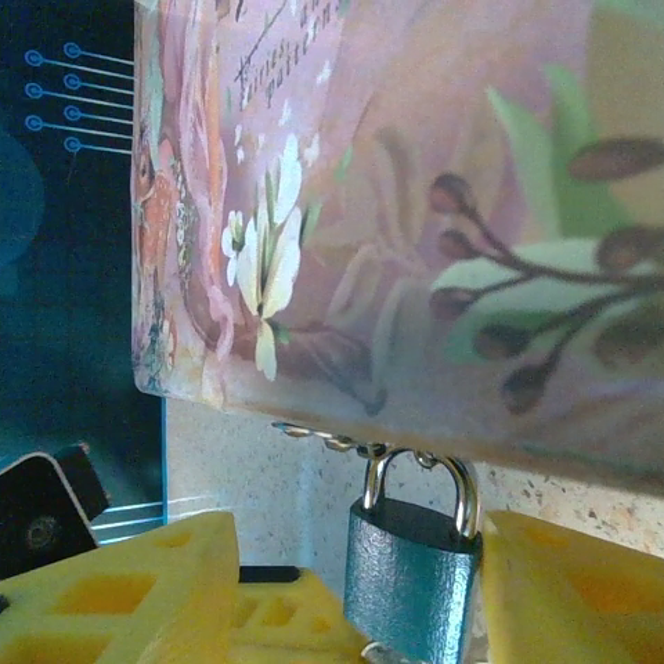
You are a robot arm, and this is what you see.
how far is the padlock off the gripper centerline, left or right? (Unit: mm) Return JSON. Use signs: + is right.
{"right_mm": 10}
